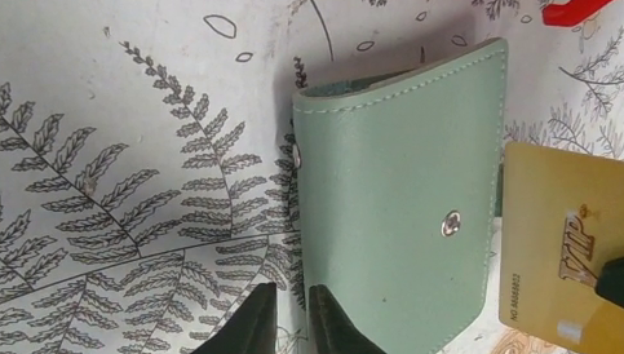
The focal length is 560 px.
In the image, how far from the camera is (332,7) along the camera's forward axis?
14.3 centimetres

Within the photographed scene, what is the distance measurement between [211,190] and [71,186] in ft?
0.110

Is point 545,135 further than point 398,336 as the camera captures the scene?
Yes

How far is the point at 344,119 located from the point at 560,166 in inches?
3.15

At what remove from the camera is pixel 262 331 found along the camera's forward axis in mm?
113

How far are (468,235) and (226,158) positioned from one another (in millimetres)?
89

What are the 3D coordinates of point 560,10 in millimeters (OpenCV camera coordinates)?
(65, -43, 150)

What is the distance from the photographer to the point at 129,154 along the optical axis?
4.83 inches

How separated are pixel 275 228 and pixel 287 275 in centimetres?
1.7

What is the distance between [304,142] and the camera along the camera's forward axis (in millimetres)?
137

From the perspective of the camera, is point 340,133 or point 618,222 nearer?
point 340,133

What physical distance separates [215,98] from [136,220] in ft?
0.111

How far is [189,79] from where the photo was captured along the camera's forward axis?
0.126 metres

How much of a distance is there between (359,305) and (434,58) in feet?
0.253

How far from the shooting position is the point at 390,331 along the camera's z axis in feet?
0.561

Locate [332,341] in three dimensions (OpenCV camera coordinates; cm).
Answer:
(0.4, 3.0, 9.9)

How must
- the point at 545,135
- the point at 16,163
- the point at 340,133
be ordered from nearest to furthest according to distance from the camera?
1. the point at 16,163
2. the point at 340,133
3. the point at 545,135

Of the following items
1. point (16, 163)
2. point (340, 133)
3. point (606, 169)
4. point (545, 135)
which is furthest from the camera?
point (545, 135)

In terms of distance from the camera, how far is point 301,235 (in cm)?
15.1

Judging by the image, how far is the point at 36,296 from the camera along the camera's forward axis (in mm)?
119

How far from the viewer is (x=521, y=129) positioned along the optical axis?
0.694 feet

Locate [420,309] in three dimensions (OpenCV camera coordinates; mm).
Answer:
(35, 43, 178)

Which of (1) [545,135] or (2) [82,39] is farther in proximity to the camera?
(1) [545,135]
